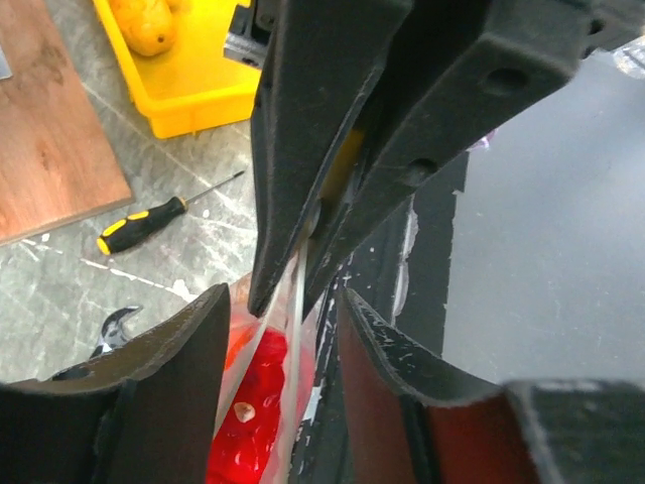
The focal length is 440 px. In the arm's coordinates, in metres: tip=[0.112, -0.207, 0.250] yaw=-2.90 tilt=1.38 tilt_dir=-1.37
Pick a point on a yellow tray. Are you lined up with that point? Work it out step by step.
Yellow tray: at (187, 70)
Going straight down, the gripper lands at: (283, 295)
Error right in the image ≈ -0.082 m
Error up in the image ≈ 0.356 m
Image right, in the arm's axes = (cos(yaw), sin(yaw)) = (cos(-2.90), sin(-2.90)) = (-0.971, -0.239)
Image up, in the arm's axes = (-sin(yaw), cos(yaw)) = (0.239, -0.971)
Move = error right × image right + error up × image up = -0.082 × (-0.971, -0.239) + 0.356 × (0.239, -0.971) = (0.165, -0.326) m
Target = tip + move = (0.112, -0.207) + (0.165, -0.326) = (0.277, -0.533) m
Distance to move = √(0.165² + (-0.326)²) = 0.365 m
Lined up (within 0.02 m)? 0.365 ≥ 0.02, so no
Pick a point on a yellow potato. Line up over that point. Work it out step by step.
Yellow potato: at (149, 42)
Going straight down, the gripper lands at: (283, 295)
Error right in the image ≈ -0.123 m
Error up in the image ≈ 0.355 m
Image right, in the arm's axes = (cos(yaw), sin(yaw)) = (cos(-2.90), sin(-2.90)) = (-0.971, -0.239)
Image up, in the arm's axes = (-sin(yaw), cos(yaw)) = (0.239, -0.971)
Move = error right × image right + error up × image up = -0.123 × (-0.971, -0.239) + 0.355 × (0.239, -0.971) = (0.204, -0.315) m
Target = tip + move = (0.112, -0.207) + (0.204, -0.315) = (0.316, -0.522) m
Distance to move = √(0.204² + (-0.315)²) = 0.375 m
Lined up before moving (within 0.02 m)? 0.375 ≥ 0.02, so no
